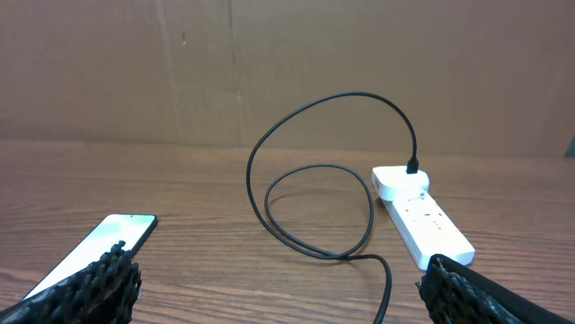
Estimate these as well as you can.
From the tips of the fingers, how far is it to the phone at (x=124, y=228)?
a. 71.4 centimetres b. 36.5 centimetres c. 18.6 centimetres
b. 36.5 centimetres

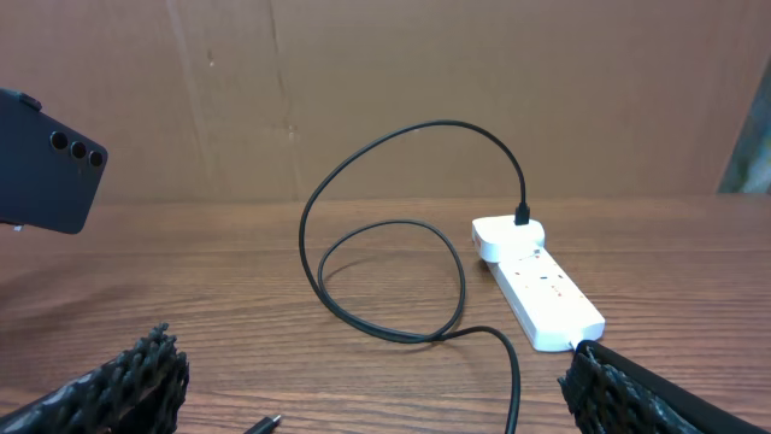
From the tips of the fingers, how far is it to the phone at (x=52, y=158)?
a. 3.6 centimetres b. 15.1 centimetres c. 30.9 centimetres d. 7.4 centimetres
c. 30.9 centimetres

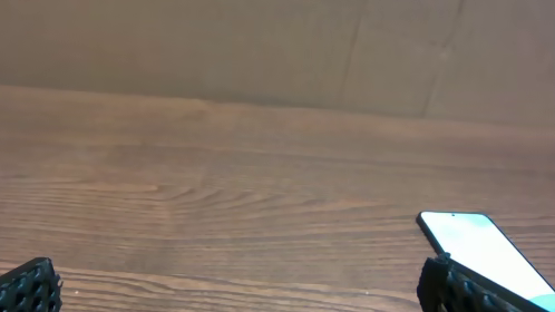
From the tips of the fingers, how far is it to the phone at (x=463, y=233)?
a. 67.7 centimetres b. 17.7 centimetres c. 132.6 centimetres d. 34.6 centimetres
d. 34.6 centimetres

